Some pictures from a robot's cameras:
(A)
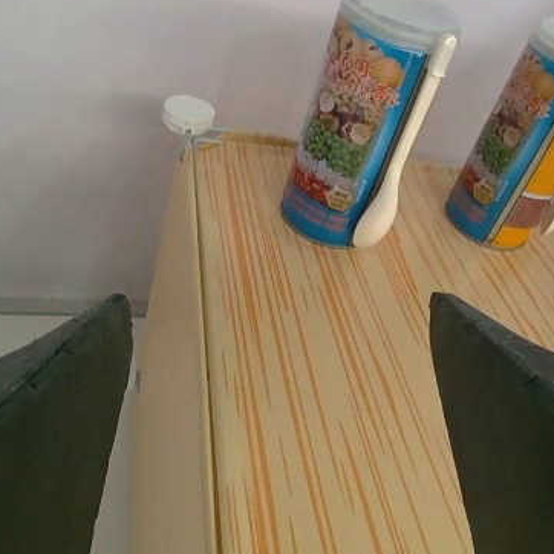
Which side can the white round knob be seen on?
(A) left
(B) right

(A) left

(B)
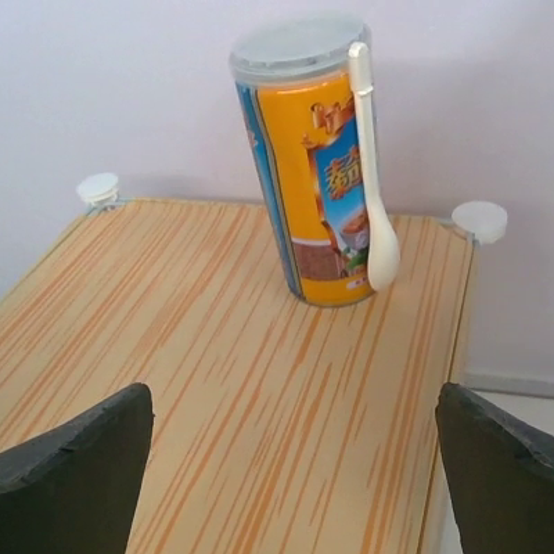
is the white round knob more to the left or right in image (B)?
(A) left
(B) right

(B) right

